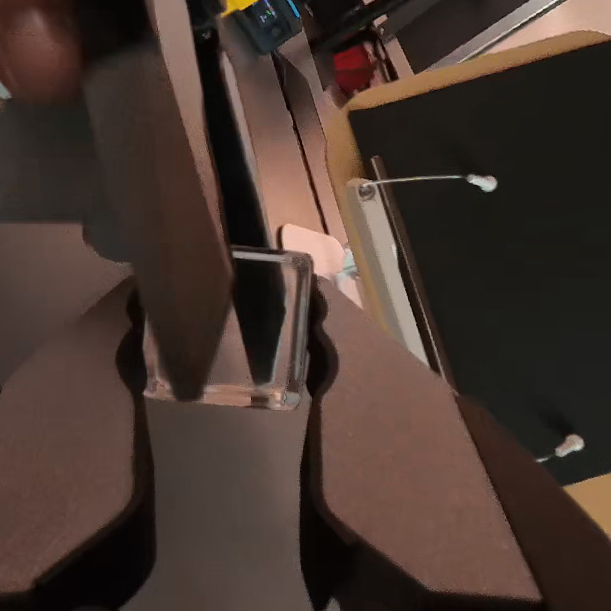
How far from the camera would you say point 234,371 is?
0.12m

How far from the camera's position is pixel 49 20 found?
106 mm

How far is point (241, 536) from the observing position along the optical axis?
28.1 centimetres

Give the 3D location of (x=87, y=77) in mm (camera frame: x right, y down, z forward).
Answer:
(-40, -40, 94)

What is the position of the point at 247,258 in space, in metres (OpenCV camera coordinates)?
(-0.014, -0.010, 0.122)

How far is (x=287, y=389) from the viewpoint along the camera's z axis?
0.395ft

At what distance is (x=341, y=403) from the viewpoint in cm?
9.4

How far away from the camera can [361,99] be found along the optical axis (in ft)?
1.31

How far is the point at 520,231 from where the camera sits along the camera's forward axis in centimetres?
40.1

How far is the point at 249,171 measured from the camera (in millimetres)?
166

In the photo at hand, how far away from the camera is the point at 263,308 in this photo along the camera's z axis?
12.2 cm
